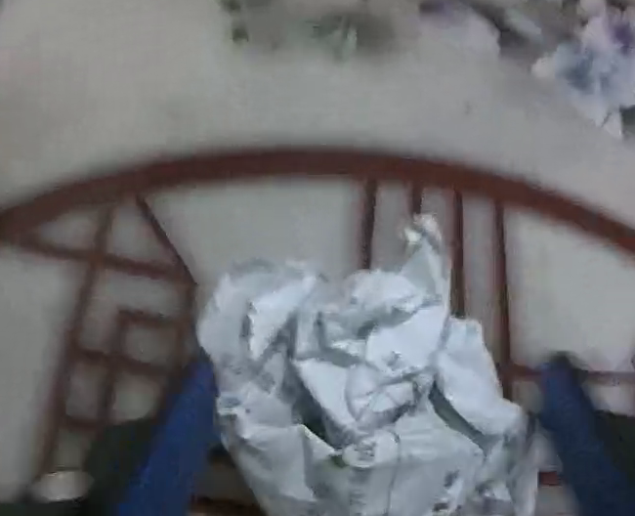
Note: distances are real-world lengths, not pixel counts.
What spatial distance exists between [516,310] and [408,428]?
82mm

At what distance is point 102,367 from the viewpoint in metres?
0.149

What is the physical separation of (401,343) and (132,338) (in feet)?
0.254

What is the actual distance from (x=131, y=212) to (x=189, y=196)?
0.059 ft

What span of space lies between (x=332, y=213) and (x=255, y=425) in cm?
8.5

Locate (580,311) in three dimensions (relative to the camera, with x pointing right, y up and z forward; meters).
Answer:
(0.083, -0.018, 0.177)

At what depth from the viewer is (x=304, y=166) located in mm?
185

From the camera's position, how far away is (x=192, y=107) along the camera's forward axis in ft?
0.621

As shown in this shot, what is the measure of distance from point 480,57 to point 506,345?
0.386ft

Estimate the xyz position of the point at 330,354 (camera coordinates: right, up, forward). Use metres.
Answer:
(0.002, -0.018, 0.111)

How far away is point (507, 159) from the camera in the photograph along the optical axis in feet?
0.655

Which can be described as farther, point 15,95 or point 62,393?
point 15,95

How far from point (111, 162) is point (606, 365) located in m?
0.165

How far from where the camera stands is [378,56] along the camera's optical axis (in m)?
0.212

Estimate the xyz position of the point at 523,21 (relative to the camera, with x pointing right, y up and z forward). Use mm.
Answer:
(89, 103, 237)

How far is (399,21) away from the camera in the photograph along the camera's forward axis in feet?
0.732

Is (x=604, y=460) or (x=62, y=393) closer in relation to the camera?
(x=604, y=460)

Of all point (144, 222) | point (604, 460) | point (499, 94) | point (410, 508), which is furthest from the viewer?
point (499, 94)

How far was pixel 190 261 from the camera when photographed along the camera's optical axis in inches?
6.54

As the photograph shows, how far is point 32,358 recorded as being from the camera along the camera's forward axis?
0.480 feet

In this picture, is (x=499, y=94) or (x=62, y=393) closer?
(x=62, y=393)

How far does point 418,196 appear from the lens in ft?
0.615

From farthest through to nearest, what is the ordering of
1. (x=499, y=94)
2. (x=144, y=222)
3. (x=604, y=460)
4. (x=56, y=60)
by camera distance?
(x=499, y=94) > (x=56, y=60) > (x=144, y=222) > (x=604, y=460)
